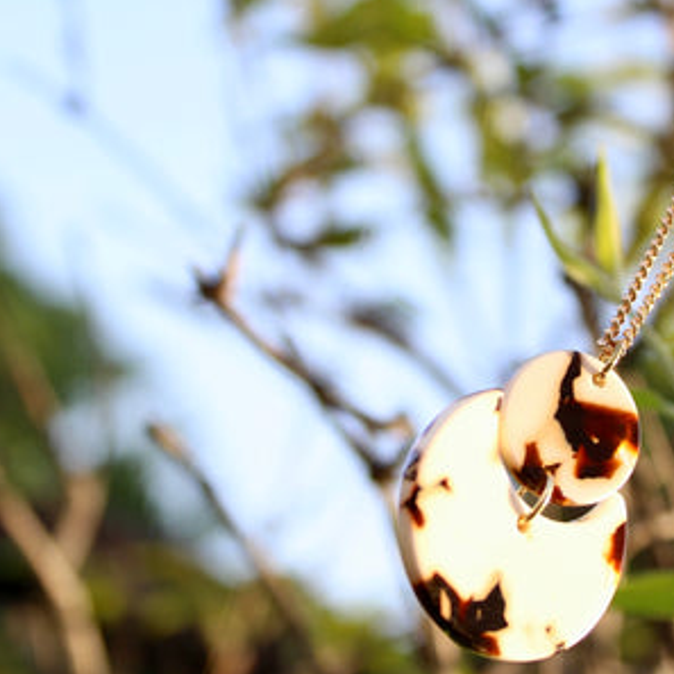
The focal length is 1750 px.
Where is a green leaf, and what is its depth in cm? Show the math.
Location: (377, 23)
Opposite edges: (307, 32), (432, 14)
Apparent size = √((432 - 307)² + (32 - 14)²) = 126 px
Physical size ≈ 3.4 cm
Distance = focal length · physical size / apparent size = 1750 · 3.4 / 126 = 47.2 cm
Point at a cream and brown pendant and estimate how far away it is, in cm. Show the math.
Location: (523, 509)
Opposite edges: (475, 650), (573, 352)
Apparent size = √((573 - 475)² + (650 - 352)²) = 314 px
Physical size ≈ 4.9 cm
Distance = focal length · physical size / apparent size = 1750 · 4.9 / 314 = 27.3 cm
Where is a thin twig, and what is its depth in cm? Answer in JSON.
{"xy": [32, 552], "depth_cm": 44.8}
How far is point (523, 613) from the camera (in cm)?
27.6
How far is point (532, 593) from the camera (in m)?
0.277
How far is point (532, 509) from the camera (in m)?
0.278
